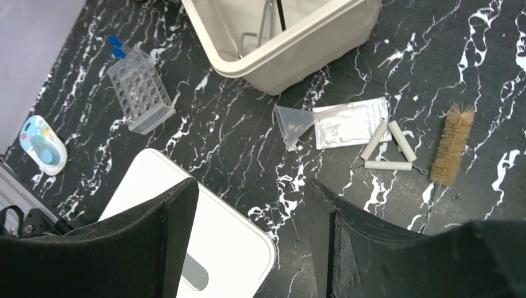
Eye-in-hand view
Suppose a toy car drives from the small plastic bag seen at (344, 130) straight to the photo's left side. Does it have to cross the middle of the photo? yes
If the image were cropped to keep only x >= width / 2, would the small plastic bag seen at (344, 130) be cut out? no
Measuring the tan-bristled brush seen at (459, 119)'s sideways offset from the gripper along the camera's right-to-left axis, is it positive or negative? negative
